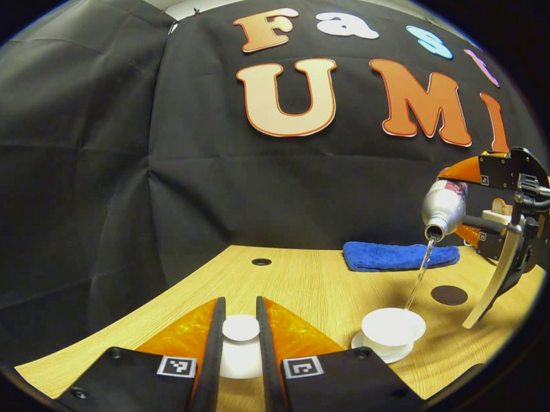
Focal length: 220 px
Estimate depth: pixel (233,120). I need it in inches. approximately 25.0 in
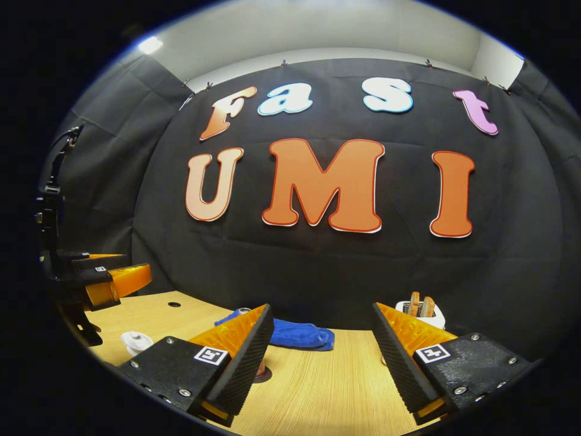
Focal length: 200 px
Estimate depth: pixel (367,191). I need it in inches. approximately 20.4 in
